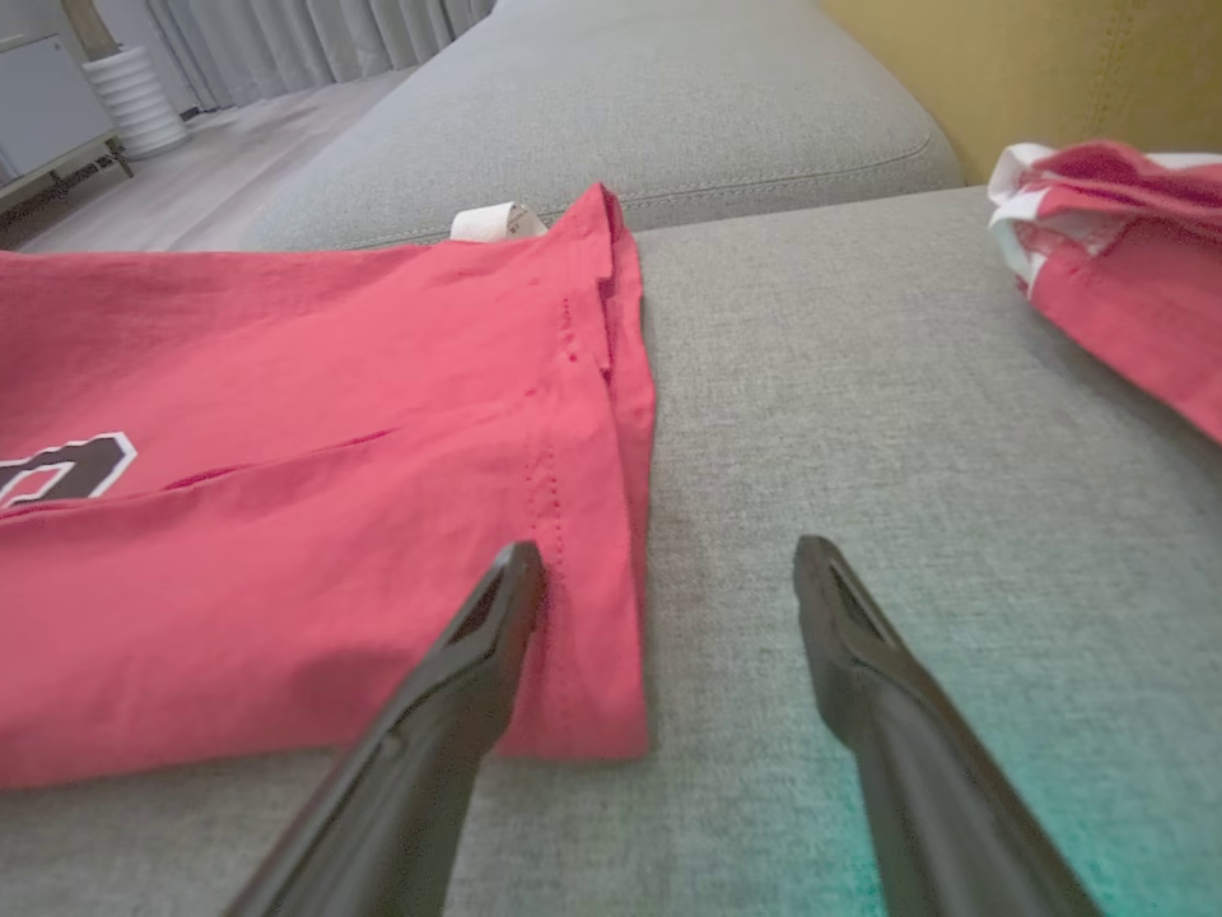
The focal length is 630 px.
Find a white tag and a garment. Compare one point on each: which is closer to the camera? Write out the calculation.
White tag: pixel (490, 224), depth ~ 26.5 cm
Garment: pixel (327, 418), depth ~ 17.2 cm
Compare the depths: 17.2 < 26.5
Closer to the camera: garment
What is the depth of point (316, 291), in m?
0.24
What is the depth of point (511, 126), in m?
0.46
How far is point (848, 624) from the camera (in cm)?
8.6
